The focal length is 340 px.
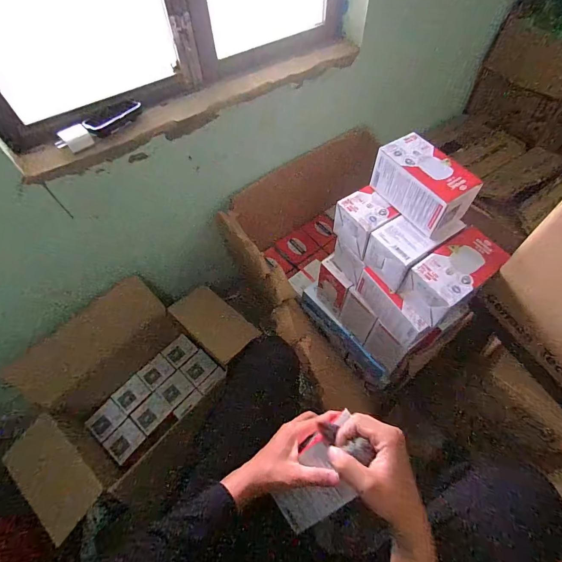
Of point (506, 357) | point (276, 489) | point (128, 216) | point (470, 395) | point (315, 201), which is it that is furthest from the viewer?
point (315, 201)

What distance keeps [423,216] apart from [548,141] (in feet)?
3.70

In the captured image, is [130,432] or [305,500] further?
[130,432]

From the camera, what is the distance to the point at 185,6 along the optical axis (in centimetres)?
64.6

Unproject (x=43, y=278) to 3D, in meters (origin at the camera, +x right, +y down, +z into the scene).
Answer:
(-0.519, -0.008, 0.786)

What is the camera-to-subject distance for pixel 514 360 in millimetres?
550

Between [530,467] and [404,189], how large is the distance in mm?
494

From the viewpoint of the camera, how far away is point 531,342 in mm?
520

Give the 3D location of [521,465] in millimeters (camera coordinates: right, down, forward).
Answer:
(400, 305, 555)

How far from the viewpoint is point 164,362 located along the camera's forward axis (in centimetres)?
106.3

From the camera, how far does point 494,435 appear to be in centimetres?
59.3

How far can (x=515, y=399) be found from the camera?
1.823 ft

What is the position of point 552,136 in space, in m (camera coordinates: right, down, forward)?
(1.038, -0.552, 1.201)

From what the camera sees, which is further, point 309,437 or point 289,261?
point 289,261

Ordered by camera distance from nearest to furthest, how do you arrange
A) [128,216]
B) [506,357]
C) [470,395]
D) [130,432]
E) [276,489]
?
[276,489] → [506,357] → [470,395] → [128,216] → [130,432]

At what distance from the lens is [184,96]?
2.389 ft

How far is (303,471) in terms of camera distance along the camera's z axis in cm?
47.3

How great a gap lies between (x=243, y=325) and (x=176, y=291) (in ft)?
0.72

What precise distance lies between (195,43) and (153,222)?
0.42 m

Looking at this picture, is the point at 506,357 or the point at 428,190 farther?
the point at 506,357

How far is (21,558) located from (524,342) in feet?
3.30

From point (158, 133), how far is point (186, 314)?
1.735 ft

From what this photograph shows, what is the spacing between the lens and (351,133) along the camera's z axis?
1.10m
